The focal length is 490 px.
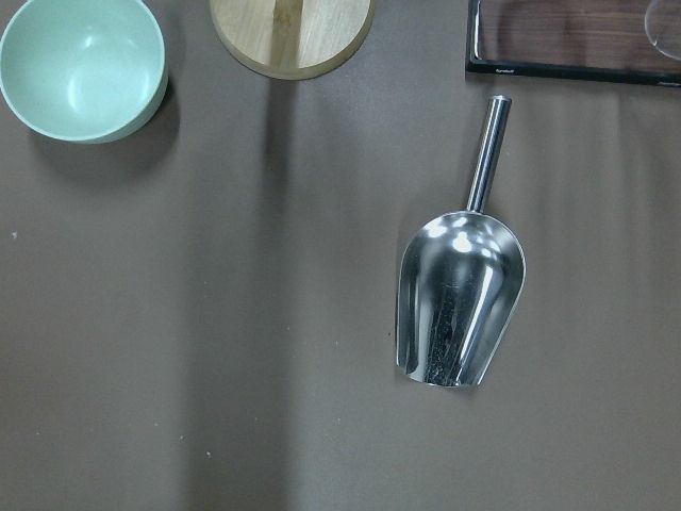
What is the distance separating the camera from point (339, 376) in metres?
0.421

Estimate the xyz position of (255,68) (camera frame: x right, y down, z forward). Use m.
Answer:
(-0.077, -0.167, 0.443)

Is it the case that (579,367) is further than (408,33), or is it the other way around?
(408,33)

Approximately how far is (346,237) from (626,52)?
29.9 cm

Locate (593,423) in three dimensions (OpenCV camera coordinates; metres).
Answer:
(0.213, 0.143, 0.416)

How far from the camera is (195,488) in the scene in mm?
413

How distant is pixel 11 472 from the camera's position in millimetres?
414

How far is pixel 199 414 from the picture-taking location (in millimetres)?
418

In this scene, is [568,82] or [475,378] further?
[568,82]

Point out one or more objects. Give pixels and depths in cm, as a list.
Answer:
- steel scoop (459, 309): 39.9 cm

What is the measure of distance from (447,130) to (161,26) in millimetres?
278

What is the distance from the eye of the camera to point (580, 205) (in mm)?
433

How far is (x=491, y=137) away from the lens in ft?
1.275

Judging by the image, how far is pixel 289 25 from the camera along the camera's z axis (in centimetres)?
44.0

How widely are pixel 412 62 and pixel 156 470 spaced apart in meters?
0.420

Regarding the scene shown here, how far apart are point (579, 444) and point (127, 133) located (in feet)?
1.515

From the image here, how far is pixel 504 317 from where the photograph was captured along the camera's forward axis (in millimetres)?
398
